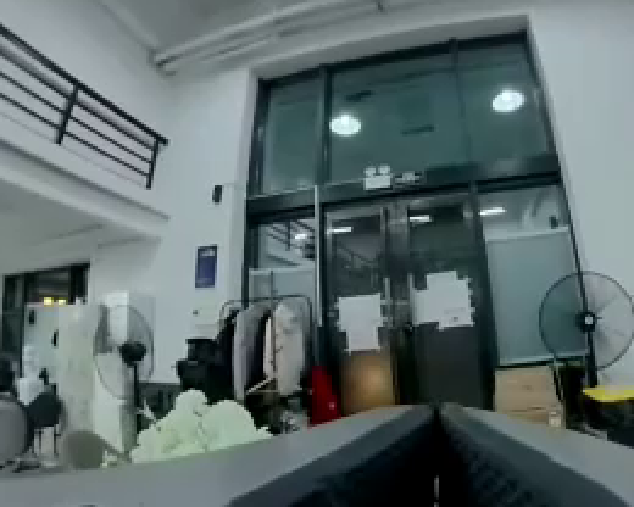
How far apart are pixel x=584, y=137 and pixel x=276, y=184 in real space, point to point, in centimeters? I'd say 382.0 cm.
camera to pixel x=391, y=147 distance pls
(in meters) Depth: 4.393 m.
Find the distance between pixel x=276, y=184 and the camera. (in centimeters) Roughly 501.9 cm from the viewpoint.
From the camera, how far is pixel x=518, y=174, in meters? Around 3.540 m.
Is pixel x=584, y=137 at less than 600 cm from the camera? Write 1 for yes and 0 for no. 1
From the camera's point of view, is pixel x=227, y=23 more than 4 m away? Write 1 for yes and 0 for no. 1
